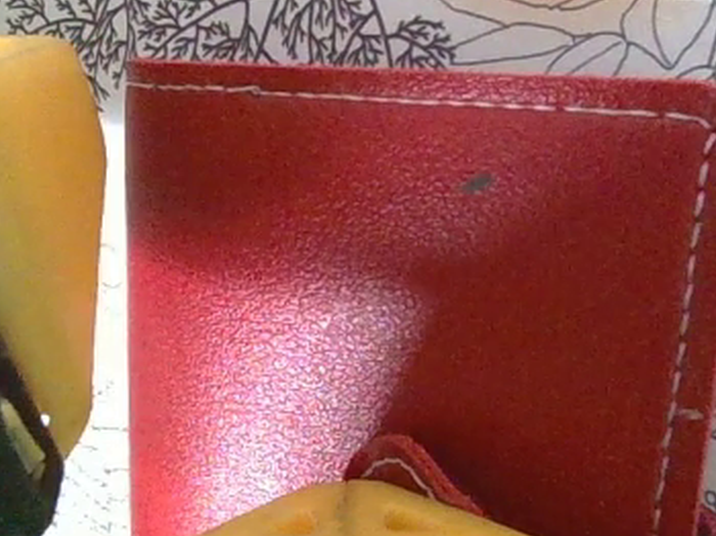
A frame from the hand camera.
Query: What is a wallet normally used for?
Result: It is used to carry cards and cash.
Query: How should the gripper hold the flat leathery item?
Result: Gently, by its edges
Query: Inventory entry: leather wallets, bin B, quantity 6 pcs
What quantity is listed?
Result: 6 pcs
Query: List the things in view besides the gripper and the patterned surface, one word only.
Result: Wallet
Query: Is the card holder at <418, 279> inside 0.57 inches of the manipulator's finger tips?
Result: No.
